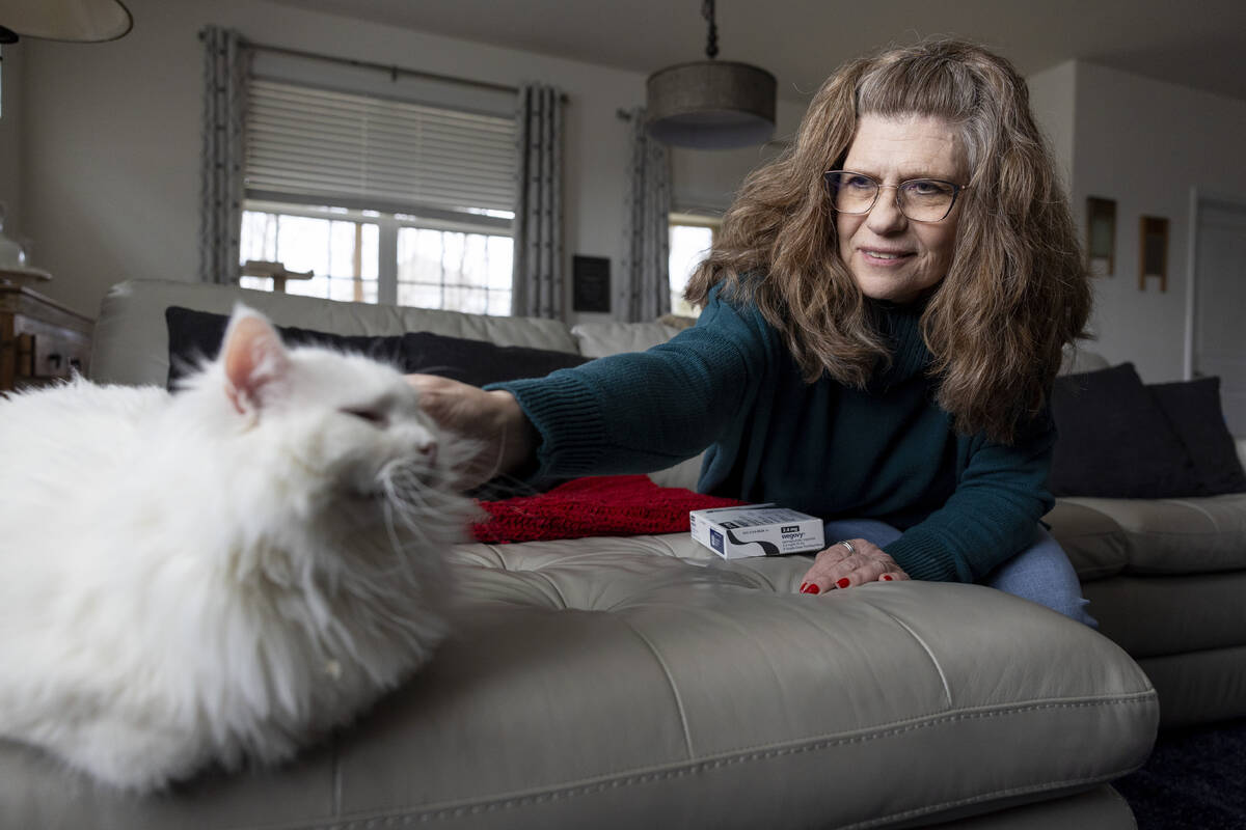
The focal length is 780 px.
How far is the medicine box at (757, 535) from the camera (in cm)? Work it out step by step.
Opposite edges: (691, 536), (823, 524)
True size ≈ 20.8 cm
Apparent size = √((823 − 691)² + (536 − 524)²) = 133 px
Depth = focal length × true size / apparent size = 780 × 20.8 / 133 = 122.0 cm
